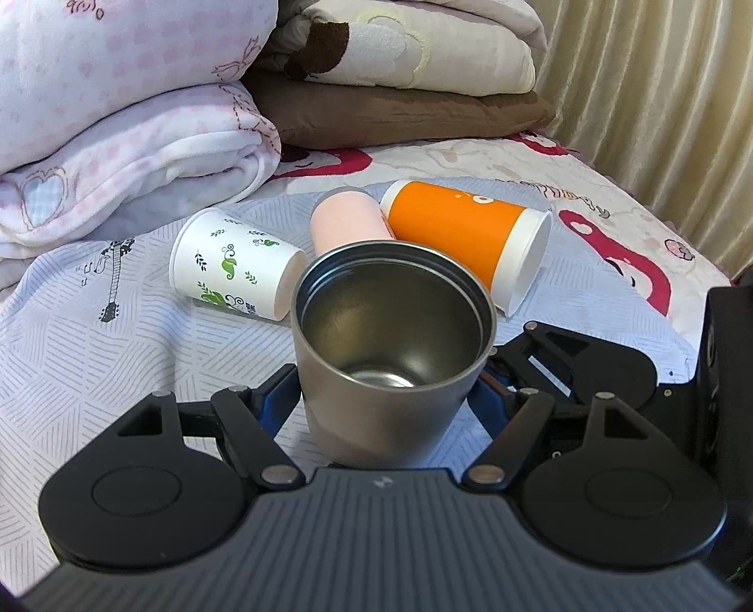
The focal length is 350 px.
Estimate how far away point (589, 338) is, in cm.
15.3
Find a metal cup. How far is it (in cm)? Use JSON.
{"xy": [393, 349], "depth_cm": 15.6}
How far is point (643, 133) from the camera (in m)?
0.731
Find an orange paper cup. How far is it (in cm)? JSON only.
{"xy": [466, 236], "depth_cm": 25.0}
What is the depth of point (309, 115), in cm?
44.8
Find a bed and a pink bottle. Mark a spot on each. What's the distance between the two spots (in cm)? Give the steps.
Bed: pixel (118, 353), depth ≈ 19.4 cm
Pink bottle: pixel (348, 224), depth ≈ 24.4 cm
Difference in the image plane ≈ 18.7 cm
Depth difference = 24.4 - 19.4 = 5.0 cm
Straight-line distance = √(difference in the image plane² + depth difference²) = √(18.7² + 5.0²) = 19.4 cm
